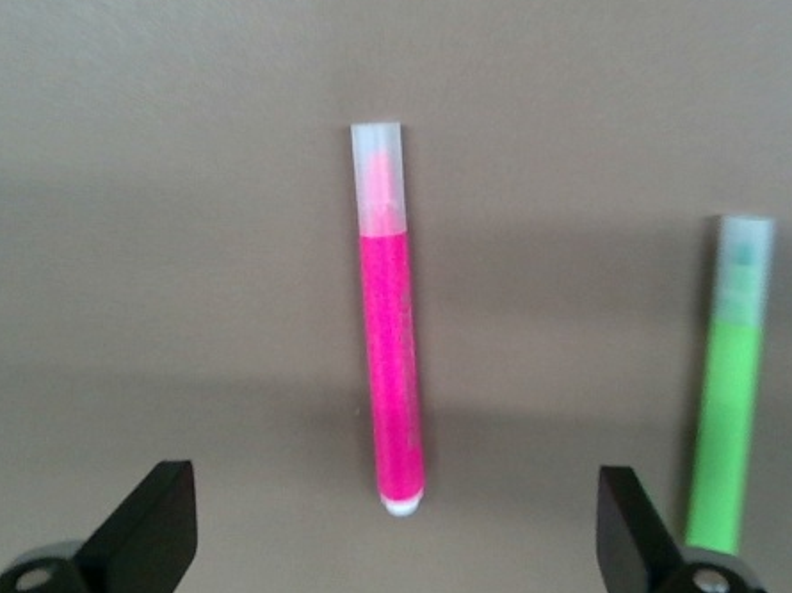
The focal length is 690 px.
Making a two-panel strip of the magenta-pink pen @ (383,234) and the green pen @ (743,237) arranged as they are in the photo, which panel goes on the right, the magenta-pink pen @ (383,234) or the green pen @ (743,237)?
the green pen

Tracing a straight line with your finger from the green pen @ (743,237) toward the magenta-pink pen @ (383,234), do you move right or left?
left

